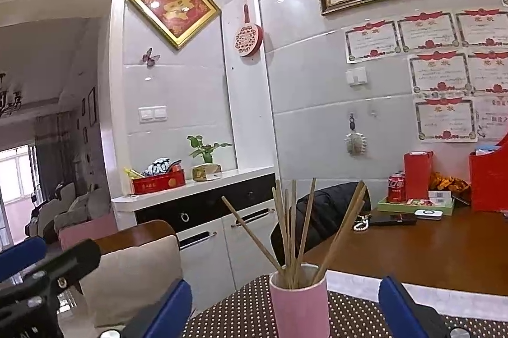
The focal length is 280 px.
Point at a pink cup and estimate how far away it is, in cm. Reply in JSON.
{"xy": [300, 310], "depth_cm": 35.6}
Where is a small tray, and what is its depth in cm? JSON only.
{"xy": [405, 207], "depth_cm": 97.3}
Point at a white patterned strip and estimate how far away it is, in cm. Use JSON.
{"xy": [465, 304], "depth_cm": 38.6}
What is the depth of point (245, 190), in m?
1.509
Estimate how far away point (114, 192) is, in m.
1.360
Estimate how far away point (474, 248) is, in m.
0.584
